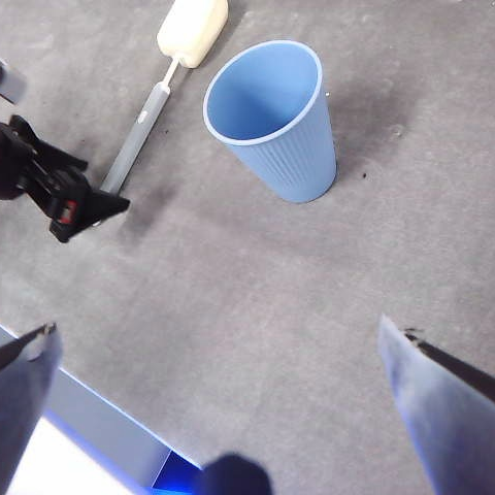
Input: State the lateral offset of the cup with respect to the gripper tips. Answer in m.
Output: 0.04 metres right
Input: How far forward, along the gripper's axis, is the cup from the tips of the jaws (m)?
Output: about 0.27 metres
